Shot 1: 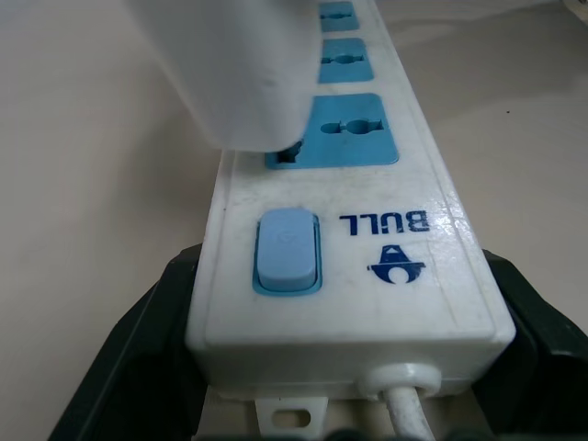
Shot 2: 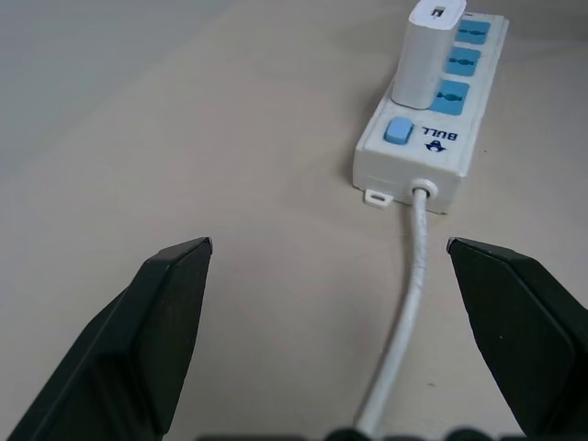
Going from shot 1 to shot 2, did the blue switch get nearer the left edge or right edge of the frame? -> right edge
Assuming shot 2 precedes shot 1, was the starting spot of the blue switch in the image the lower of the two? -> no
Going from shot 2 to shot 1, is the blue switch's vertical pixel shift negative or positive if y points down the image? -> positive
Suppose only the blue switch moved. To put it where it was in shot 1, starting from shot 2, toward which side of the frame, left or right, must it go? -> left
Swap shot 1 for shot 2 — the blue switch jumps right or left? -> right
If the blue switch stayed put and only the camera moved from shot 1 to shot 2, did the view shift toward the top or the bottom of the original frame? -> the bottom
